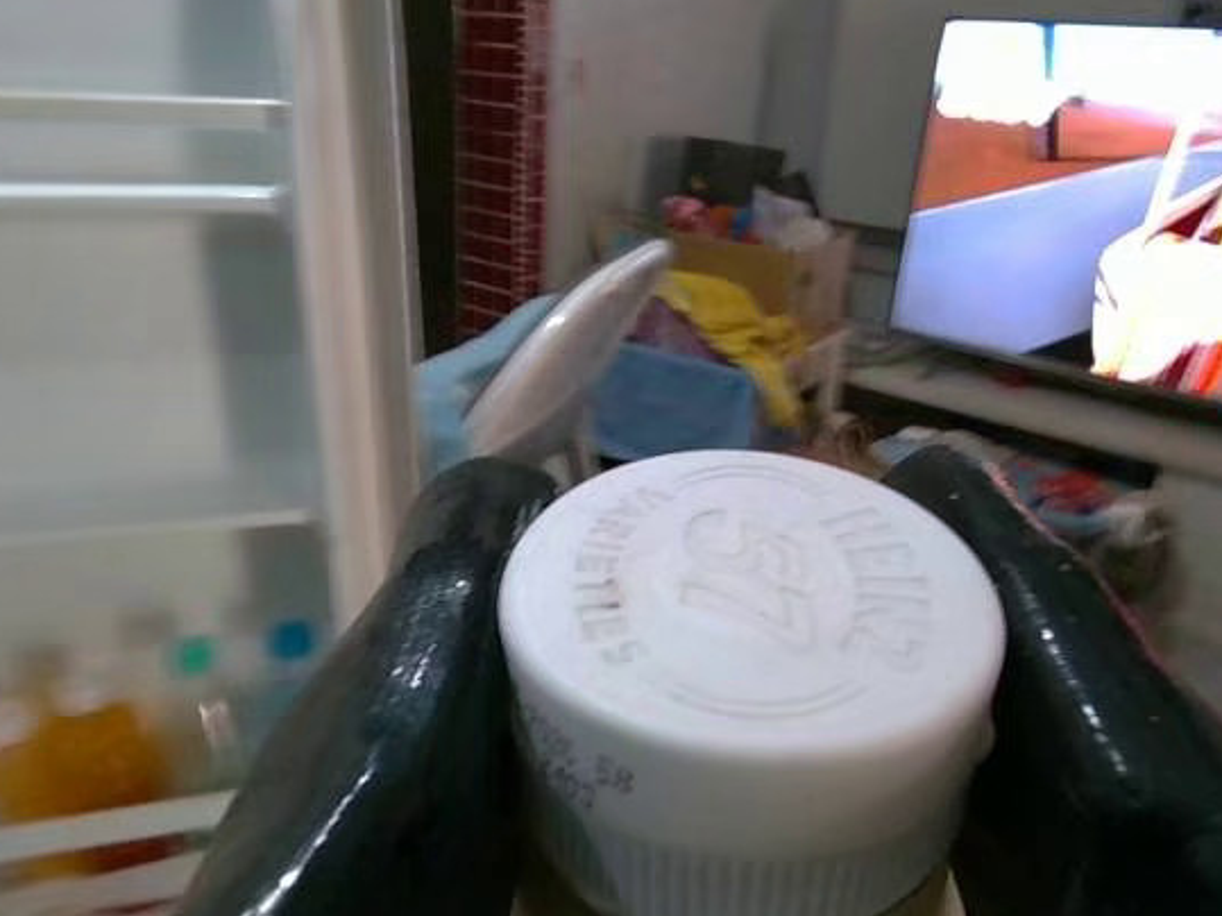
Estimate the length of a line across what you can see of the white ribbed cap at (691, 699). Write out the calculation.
Actual size ≈ 3.2 cm
Endpoints: (515, 699), (991, 699)
Apparent size = 991 - 515 = 476 px
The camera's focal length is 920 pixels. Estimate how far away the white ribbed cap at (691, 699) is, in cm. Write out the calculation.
Depth = focal length × actual size / apparent size = 920 × 3.2 / 476 = 6.2 cm
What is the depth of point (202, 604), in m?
0.63
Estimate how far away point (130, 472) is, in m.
0.59
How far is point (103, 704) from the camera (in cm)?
61.8
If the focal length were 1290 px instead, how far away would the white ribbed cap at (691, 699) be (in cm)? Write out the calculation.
Depth = focal length × actual size / apparent size = 1290 × 3.2 / 476 = 8.7 cm
